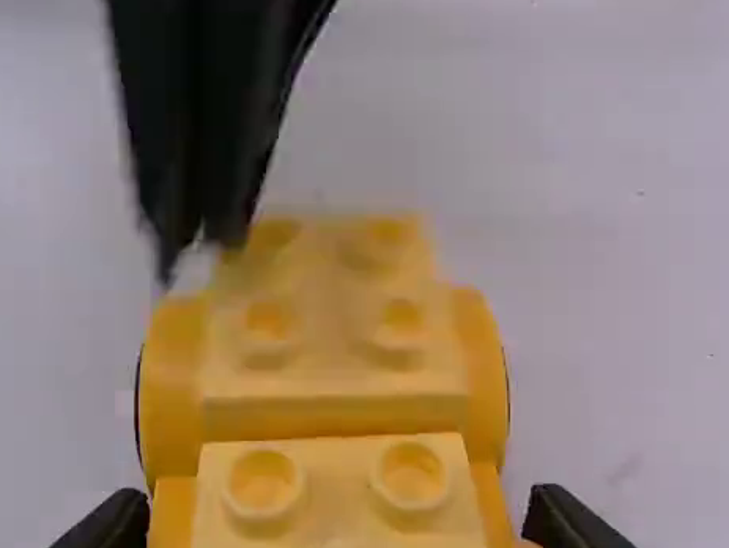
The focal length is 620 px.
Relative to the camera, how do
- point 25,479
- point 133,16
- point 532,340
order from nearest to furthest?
1. point 133,16
2. point 25,479
3. point 532,340

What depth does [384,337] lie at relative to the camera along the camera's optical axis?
0.082 metres

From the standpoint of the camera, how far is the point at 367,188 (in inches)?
7.19

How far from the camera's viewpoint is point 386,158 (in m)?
0.195

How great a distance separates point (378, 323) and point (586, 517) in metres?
0.036

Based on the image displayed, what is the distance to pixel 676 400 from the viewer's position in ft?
0.438

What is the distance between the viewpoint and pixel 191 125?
6.8cm

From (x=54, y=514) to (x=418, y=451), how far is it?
73 mm

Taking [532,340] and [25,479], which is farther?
[532,340]

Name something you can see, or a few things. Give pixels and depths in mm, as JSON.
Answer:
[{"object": "yellow assembly", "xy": [334, 402], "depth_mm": 76}]

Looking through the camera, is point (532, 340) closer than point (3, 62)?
Yes

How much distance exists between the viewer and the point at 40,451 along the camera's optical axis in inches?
4.53

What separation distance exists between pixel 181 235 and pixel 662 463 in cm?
10.3

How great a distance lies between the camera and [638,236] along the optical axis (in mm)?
174

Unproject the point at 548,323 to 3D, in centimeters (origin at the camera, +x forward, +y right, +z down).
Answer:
(14.8, 4.4, 1.2)

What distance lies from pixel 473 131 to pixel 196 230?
152 millimetres

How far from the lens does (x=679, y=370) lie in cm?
14.0

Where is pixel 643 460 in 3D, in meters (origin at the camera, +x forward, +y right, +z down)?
(0.122, 0.055, 0.037)
